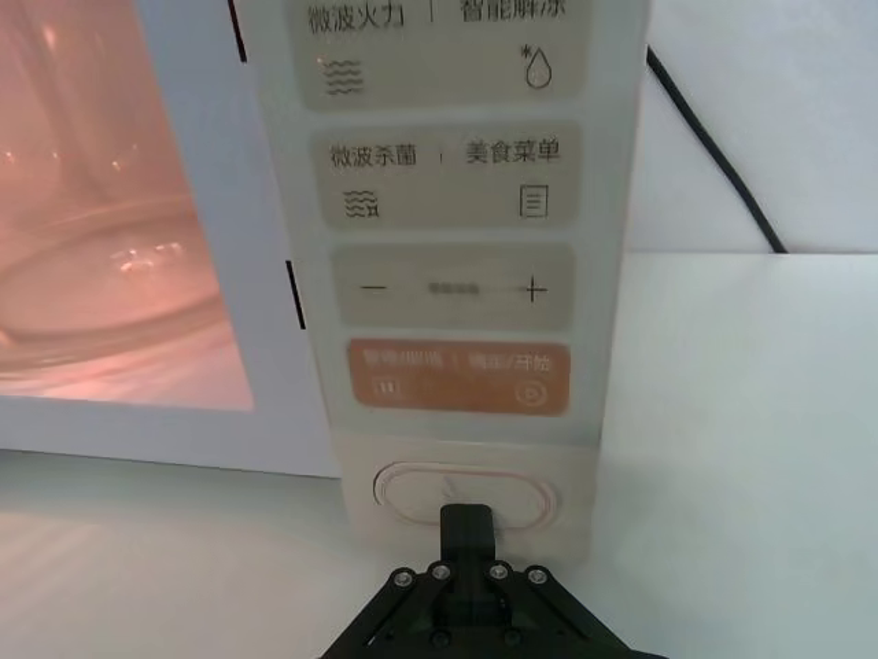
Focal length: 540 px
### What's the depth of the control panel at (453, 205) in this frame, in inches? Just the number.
4.9

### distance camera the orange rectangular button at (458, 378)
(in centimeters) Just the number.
14.9

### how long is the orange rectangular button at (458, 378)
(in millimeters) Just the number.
61

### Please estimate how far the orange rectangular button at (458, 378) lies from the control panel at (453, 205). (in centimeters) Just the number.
4.9

